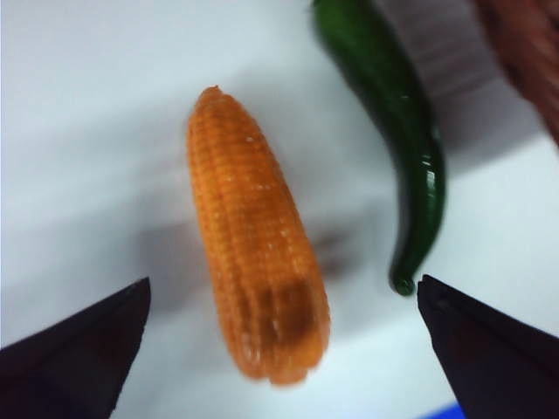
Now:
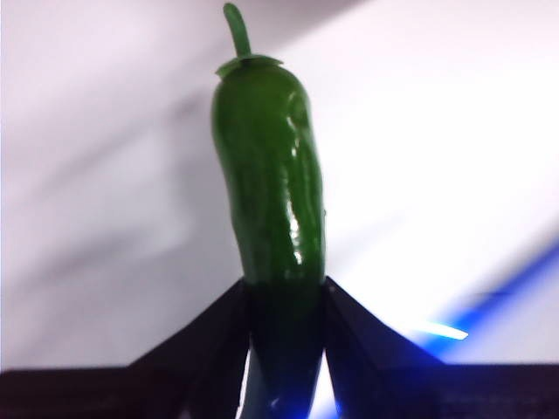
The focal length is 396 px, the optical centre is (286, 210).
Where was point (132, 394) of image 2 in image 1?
on the gripper
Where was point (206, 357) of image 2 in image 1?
on the gripper
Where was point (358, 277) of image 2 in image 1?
[503, 254]
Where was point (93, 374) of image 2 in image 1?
on the gripper
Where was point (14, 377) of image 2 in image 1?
on the gripper
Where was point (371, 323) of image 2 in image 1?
on the gripper
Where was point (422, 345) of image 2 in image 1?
on the gripper
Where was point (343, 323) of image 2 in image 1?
on the gripper
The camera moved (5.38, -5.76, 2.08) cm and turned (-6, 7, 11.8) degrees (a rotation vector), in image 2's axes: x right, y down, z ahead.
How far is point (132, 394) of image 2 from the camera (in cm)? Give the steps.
Same point in image 1: it moves with the camera, so can't triangulate
Depth ≈ 7.4 cm
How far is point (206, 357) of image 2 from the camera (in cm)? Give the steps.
Same point in image 1: it moves with the camera, so can't triangulate
Depth ≈ 8.7 cm
